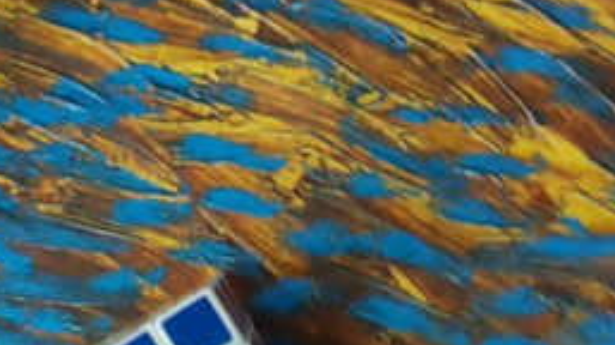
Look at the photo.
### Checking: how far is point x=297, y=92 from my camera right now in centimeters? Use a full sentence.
The distance from the camera to point x=297, y=92 is 33.8 cm.

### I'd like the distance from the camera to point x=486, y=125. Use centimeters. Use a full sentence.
Point x=486, y=125 has a depth from the camera of 34.4 cm.

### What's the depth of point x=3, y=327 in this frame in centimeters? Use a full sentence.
The depth of point x=3, y=327 is 33.2 cm.

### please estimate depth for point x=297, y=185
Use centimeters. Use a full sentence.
Point x=297, y=185 appears at a camera distance of 33.8 cm.

